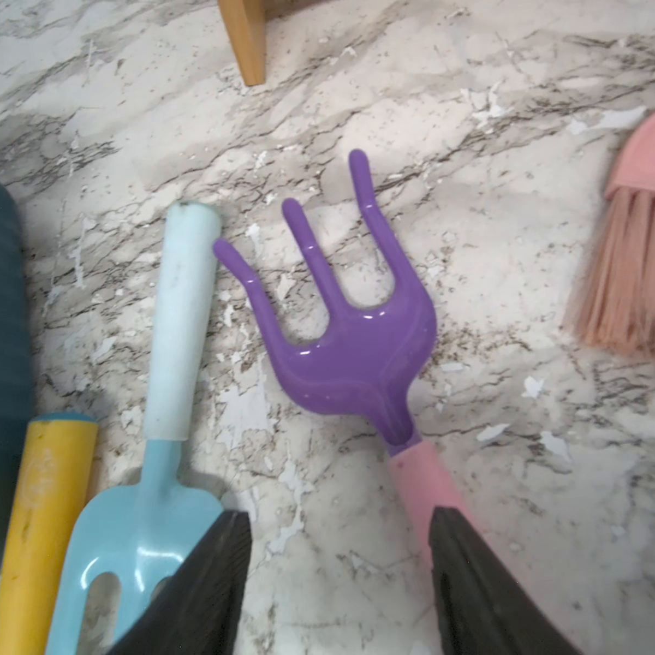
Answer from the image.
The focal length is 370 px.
Need the left-right offset of the light blue fork at (176, 341) wrt the fingertips.
A: right 6.7 centimetres B: left 6.7 centimetres
B
Is the arm lined up on the purple rake at (355, 335), give or take 3 centimetres?
A: No B: Yes
B
What's the along-axis gap between the gripper tips and the light blue fork at (176, 341)?
A: 7.5 centimetres B: 3.6 centimetres
A
